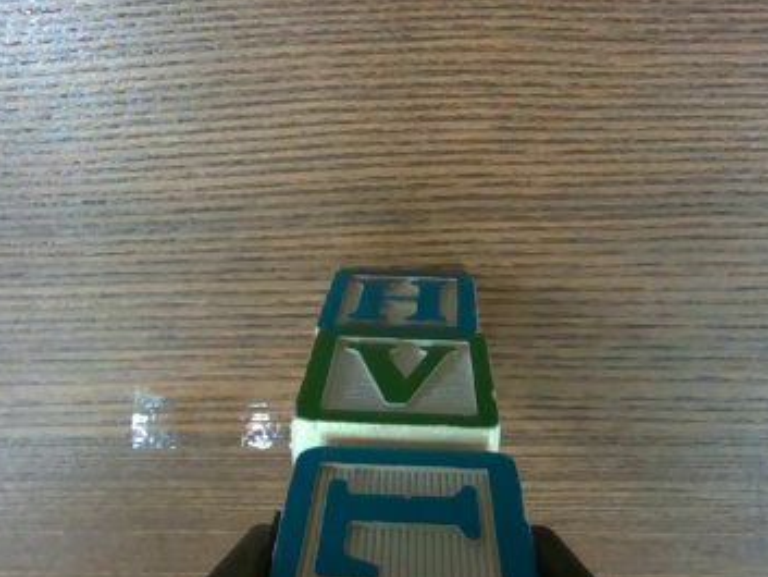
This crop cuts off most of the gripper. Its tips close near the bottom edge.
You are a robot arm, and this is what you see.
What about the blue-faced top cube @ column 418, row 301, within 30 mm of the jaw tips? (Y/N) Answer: N
